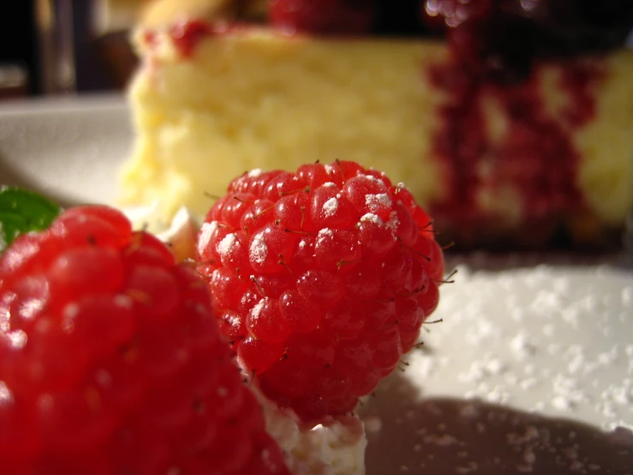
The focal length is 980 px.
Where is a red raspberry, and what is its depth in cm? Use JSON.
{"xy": [321, 279], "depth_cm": 7.8}
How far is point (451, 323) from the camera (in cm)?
10.9
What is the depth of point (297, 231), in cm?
7.9
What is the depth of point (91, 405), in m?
0.065
